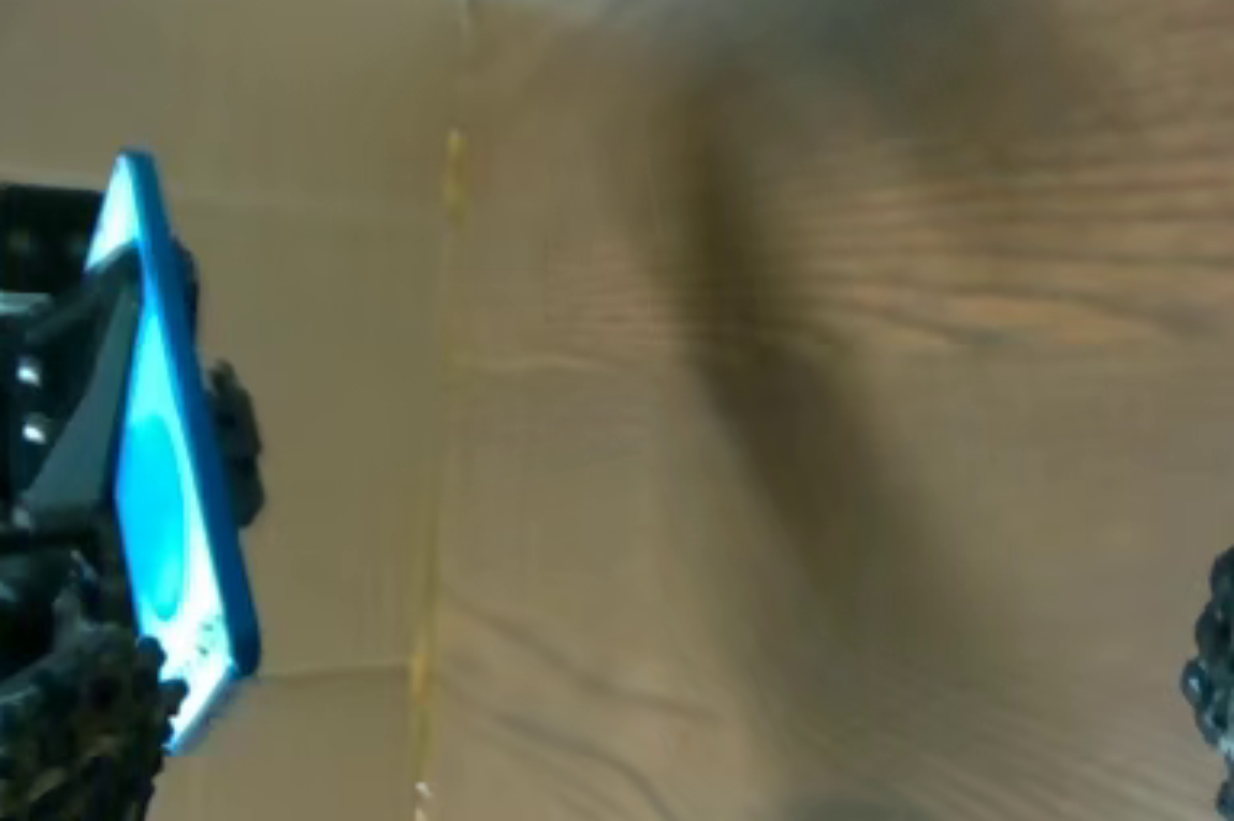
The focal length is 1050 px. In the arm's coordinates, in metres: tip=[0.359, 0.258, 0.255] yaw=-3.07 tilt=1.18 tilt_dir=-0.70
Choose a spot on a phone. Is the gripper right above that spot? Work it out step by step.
Phone: pixel (153, 452)
Where the gripper would land: right of the picture
Error right in the picture: about -0.209 m
Error up in the picture: about 0.043 m
Picture right, in the arm's axes = (cos(yaw), sin(yaw)) = (cos(-3.07), sin(-3.07)) = (-0.997, -0.072)
Picture up, in the arm's axes = (-sin(yaw), cos(yaw)) = (0.072, -0.997)
Move = error right * picture right + error up * picture up = -0.209 * (-0.997, -0.072) + 0.043 * (0.072, -0.997) = (0.211, -0.028) m
Target = tip + move = (0.359, 0.258) + (0.211, -0.028) = (0.570, 0.230) m
Distance to move = sqrt(0.211^2 + (-0.028)^2) = 0.213 m
Lined up (within 0.02 m)? 0.213 >= 0.02, so no
